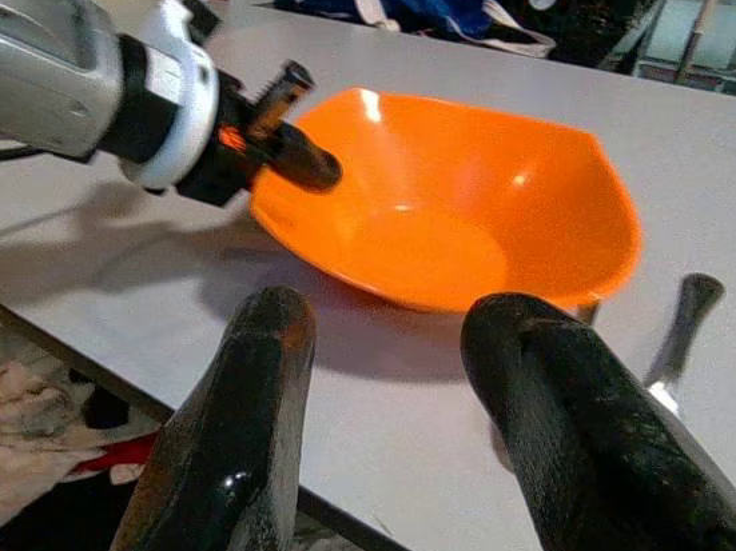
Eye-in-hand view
Pick the nearer of the point at 98,362 and the point at 16,228.
Weighing the point at 98,362 against the point at 16,228 for camera distance, the nearer is the point at 98,362.
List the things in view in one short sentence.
In view are an orange bowl, a metal utensil handle, a pale tabletop, another robot arm, two dark gripper fingers and a blue item with white straps.
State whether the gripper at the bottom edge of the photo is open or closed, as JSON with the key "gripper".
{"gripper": "open"}
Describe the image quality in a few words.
Grainy and slightly soft
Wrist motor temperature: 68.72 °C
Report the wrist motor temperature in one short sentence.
The wrist motor temperature is 68.72 °C.
Please tell me whether the point at 258,192 or the point at 433,435 is farther from the camera.
Depth comparison of the point at 258,192 and the point at 433,435: the farther is the point at 258,192.
Is the point at 278,392 at a shallower depth than the bowl located at 461,216? Answer yes or no.
yes
